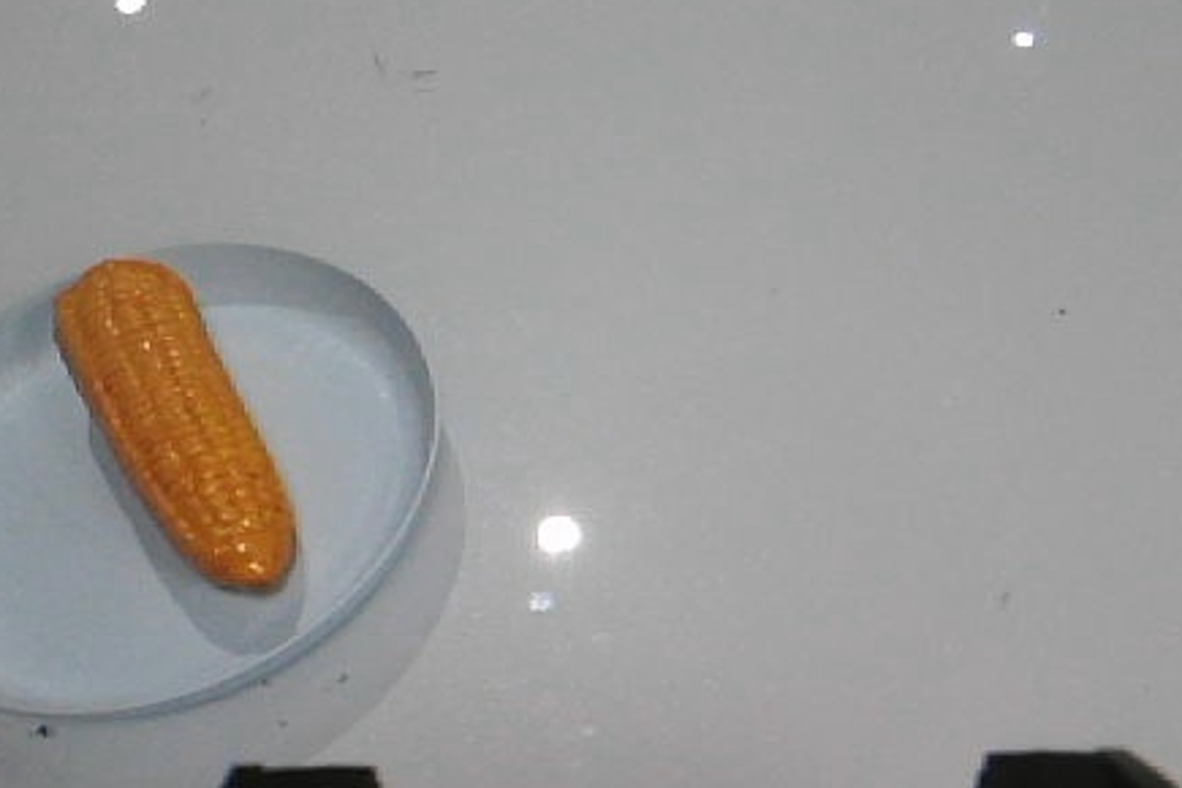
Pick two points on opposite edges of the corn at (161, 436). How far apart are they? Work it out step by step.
Real size ≈ 4.0 cm
Endpoints: (118, 458), (240, 399)
Size in the image = √((240 − 118)² + (458 − 399)²) = 136 px
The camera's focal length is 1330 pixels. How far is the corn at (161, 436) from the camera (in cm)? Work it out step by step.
Depth = focal length × real size ÷ size in the image = 1330 × 4.0 ÷ 136 = 39.1 cm
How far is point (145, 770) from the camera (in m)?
0.388
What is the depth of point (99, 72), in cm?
56.6
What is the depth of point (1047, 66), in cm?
52.9
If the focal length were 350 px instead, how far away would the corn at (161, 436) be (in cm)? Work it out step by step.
Depth = focal length × real size ÷ size in the image = 350 × 4.0 ÷ 136 = 10.3 cm
